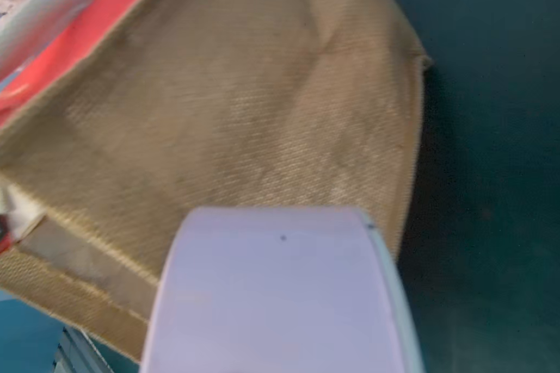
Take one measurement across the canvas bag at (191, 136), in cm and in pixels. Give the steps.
Actual size: about 32.3 cm
Endpoints: (10, 236), (406, 20)
Apparent size = sqrt((406 - 10)^2 + (236 - 20)^2) = 451 px
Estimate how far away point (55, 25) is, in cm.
19.3
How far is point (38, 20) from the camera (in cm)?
18.7
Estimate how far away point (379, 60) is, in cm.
24.0
